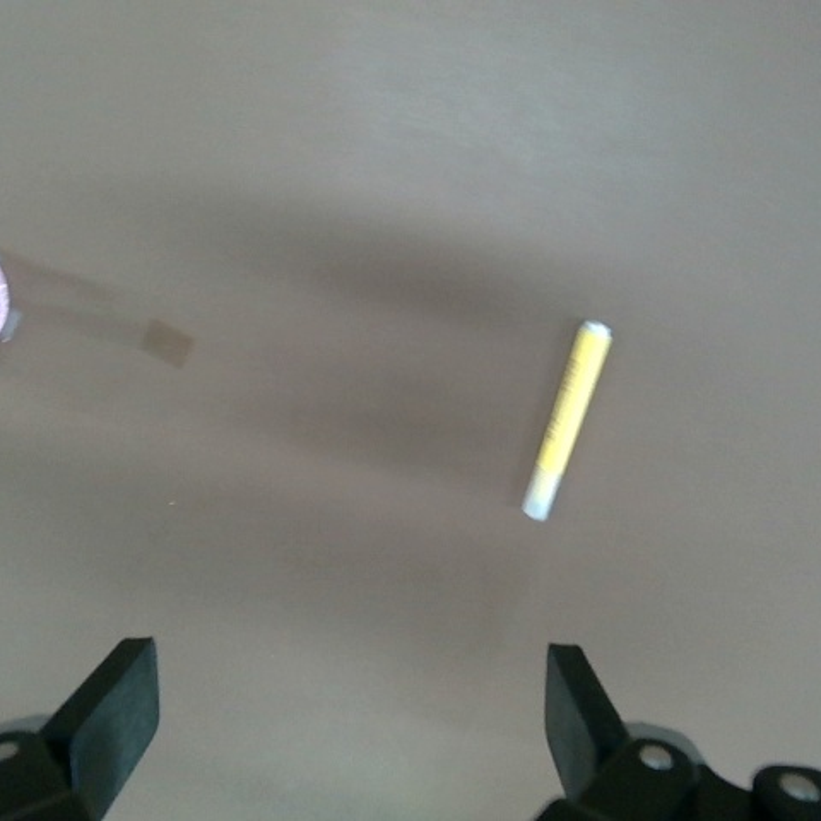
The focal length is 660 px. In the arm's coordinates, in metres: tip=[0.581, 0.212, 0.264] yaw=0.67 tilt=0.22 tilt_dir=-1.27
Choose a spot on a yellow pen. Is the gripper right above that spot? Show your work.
Yellow pen: pixel (592, 337)
Spot straight below the gripper: (413, 370)
Offset right in the image ≈ 0.108 m
Offset up in the image ≈ 0.023 m
Image right, in the arm's axes = (cos(yaw), sin(yaw)) = (cos(0.67), sin(0.67)) = (0.784, 0.621)
Image up, in the arm's axes = (-sin(yaw), cos(yaw)) = (-0.621, 0.784)
Move = offset right * image right + offset up * image up = 0.108 * (0.784, 0.621) + 0.023 * (-0.621, 0.784) = (0.070, 0.085) m
New position = tip + move = (0.581, 0.212) + (0.070, 0.085) = (0.651, 0.297) m
Length of the move = sqrt(0.070^2 + 0.085^2) = 0.110 m
Lined up (within 0.02 m)? 0.110 >= 0.02, so no
